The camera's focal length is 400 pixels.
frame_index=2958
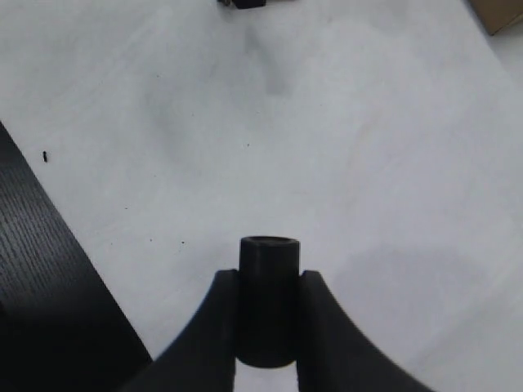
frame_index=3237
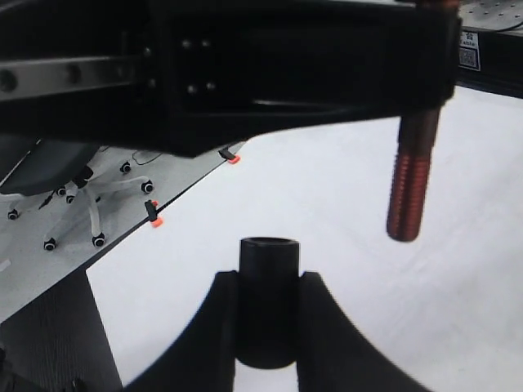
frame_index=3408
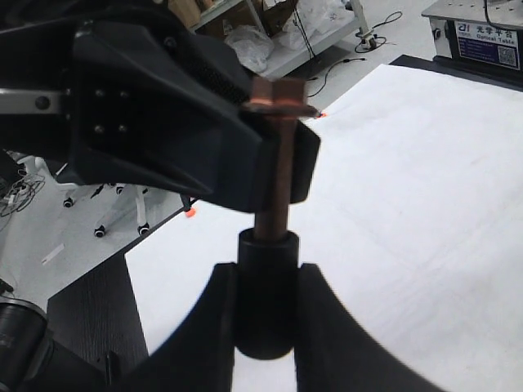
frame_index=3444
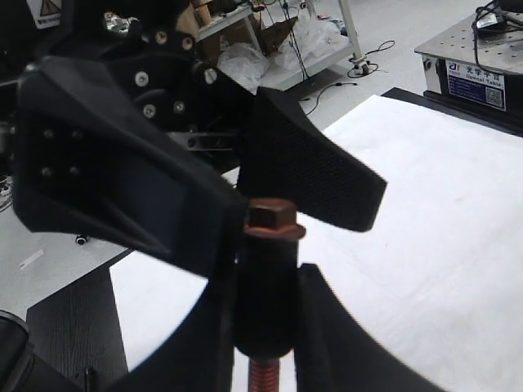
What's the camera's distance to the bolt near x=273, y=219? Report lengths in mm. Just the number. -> 105
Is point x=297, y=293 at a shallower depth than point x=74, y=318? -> yes
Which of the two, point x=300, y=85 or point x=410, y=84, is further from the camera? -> point x=300, y=85
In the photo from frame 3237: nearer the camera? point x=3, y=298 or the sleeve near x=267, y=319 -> sleeve near x=267, y=319
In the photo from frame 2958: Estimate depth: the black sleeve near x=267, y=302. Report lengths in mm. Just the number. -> 108
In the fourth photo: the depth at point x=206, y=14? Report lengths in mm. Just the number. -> 2163
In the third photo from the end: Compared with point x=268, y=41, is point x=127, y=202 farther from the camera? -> yes
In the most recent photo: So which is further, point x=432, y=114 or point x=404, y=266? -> point x=432, y=114
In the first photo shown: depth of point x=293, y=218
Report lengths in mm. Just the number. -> 320
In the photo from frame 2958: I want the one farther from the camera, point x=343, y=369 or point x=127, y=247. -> point x=127, y=247
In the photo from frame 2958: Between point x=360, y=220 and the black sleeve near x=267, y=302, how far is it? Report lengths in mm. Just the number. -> 232
